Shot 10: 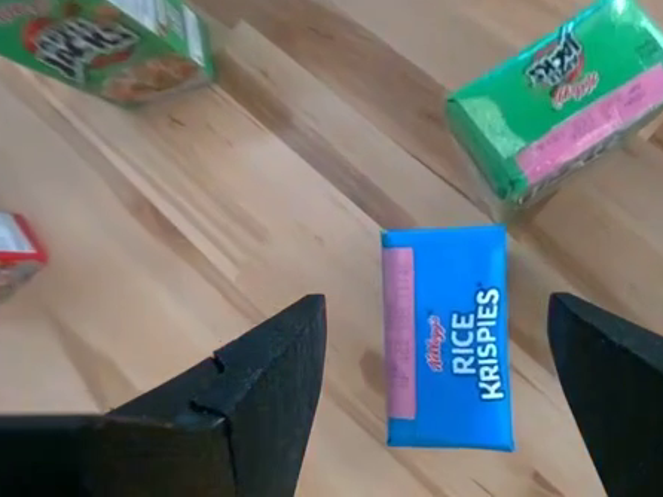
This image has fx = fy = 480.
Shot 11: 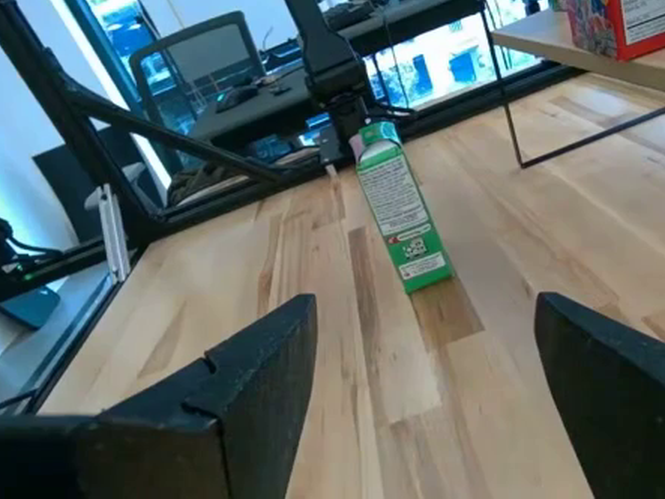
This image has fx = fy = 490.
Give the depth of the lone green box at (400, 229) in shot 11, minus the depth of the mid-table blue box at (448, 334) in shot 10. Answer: 224 mm
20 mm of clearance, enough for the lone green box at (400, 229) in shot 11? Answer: no
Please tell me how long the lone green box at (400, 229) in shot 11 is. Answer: ~136 mm
